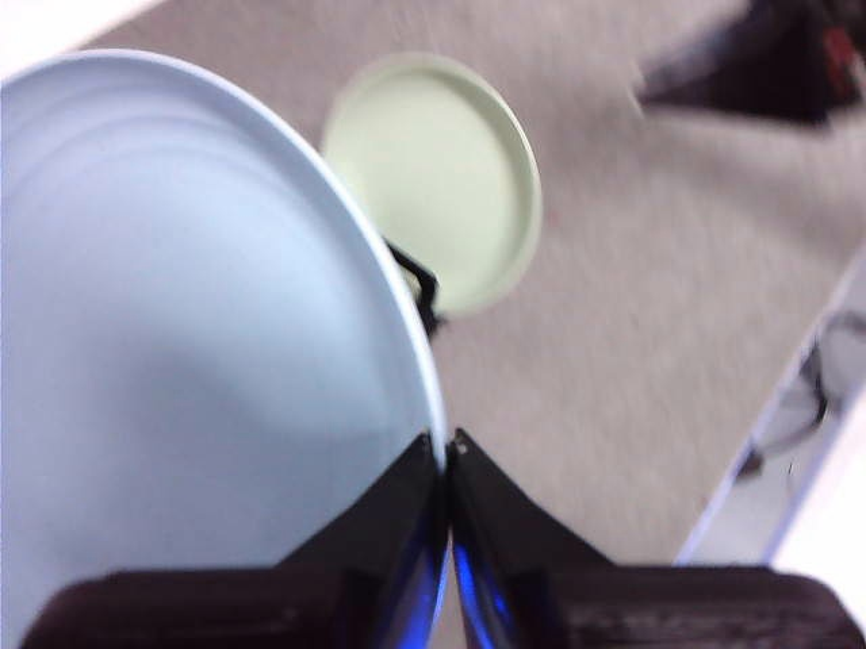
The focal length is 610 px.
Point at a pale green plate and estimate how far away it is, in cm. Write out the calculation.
Pixel: (425, 142)
Edges: (369, 68), (520, 274)
Size in pixels = √((520 − 369)² + (274 − 68)²) = 255 px
Physical size ≈ 19.3 cm
Distance = focal length × physical size ÷ size in pixels = 610 × 19.3 ÷ 255 = 46.2 cm
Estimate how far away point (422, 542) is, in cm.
10.4
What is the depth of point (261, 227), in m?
0.16
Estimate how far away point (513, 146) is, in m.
0.43
